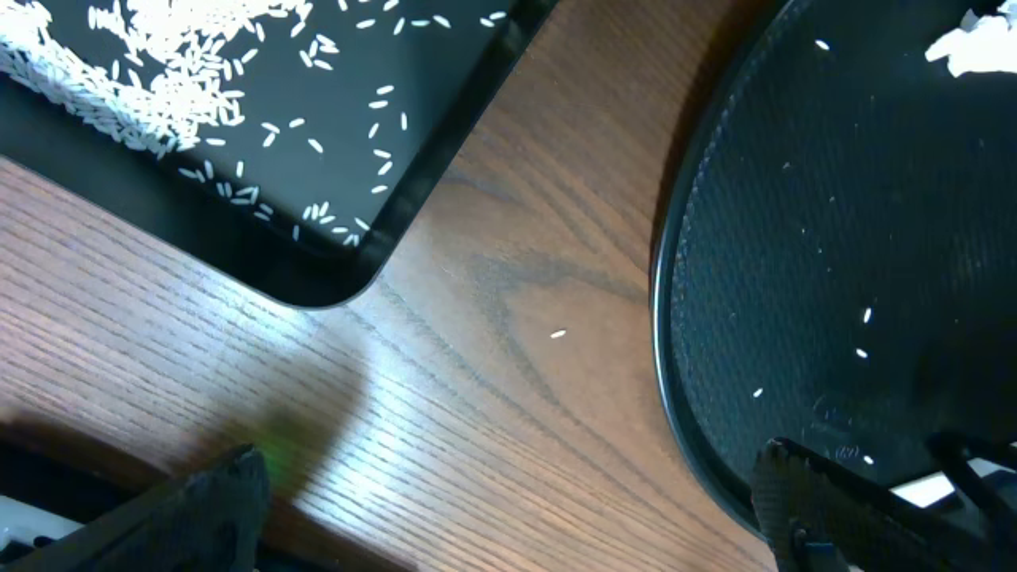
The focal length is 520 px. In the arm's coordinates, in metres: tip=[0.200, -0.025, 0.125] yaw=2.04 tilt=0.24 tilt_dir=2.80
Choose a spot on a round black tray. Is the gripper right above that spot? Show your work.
Round black tray: pixel (842, 208)
Going straight down, the gripper lands at: (454, 275)
Gap right in the image ≈ 0.182 m
Gap up in the image ≈ 0.029 m
Image right, in the arm's axes = (cos(yaw), sin(yaw)) = (cos(2.04), sin(2.04)) = (-0.452, 0.892)
Image up, in the arm's axes = (-sin(yaw), cos(yaw)) = (-0.892, -0.452)
Move = gap right × image right + gap up × image up = 0.182 × (-0.452, 0.892) + 0.029 × (-0.892, -0.452) = (-0.108, 0.149) m
Target = tip + move = (0.200, -0.025) + (-0.108, 0.149) = (0.092, 0.124) m
Length of the move = √((-0.108)² + 0.149²) = 0.184 m
Lined up (within 0.02 m)? 0.184 ≥ 0.02, so no
